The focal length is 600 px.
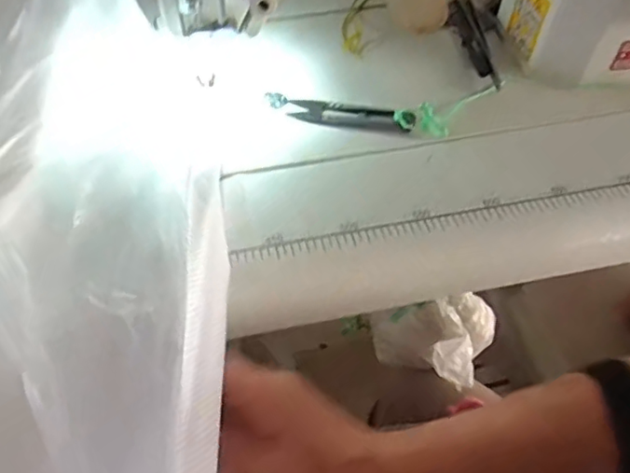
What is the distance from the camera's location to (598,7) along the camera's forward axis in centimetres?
41.8

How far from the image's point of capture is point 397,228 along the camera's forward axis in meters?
0.394

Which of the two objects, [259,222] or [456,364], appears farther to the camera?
[456,364]

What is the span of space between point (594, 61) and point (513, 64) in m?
0.060

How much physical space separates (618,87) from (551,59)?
0.054m

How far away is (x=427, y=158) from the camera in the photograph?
1.396 ft

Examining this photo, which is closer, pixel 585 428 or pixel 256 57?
pixel 585 428

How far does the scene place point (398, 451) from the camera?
1.027 feet

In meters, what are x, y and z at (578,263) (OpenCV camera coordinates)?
(0.175, 0.018, 0.407)

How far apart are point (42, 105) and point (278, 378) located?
22.4 cm

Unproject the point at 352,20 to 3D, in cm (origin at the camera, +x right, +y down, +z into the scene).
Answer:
(3.2, -18.4, 51.6)

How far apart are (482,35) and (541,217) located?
17.3cm

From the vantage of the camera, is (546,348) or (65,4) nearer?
(65,4)

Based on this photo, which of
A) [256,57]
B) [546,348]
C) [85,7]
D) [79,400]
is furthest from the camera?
[546,348]

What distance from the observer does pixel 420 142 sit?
43.0cm

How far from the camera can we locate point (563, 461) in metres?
0.308

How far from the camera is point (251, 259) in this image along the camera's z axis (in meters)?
0.375

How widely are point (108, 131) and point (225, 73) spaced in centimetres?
11.8

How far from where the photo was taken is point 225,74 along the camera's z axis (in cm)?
46.7

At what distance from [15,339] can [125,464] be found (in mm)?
79

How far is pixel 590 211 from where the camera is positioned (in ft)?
1.340

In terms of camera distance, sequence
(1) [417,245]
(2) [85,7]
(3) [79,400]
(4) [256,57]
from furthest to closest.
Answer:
(4) [256,57]
(2) [85,7]
(1) [417,245]
(3) [79,400]

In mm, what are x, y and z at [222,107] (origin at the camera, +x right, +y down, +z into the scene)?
(-70, -97, 451)
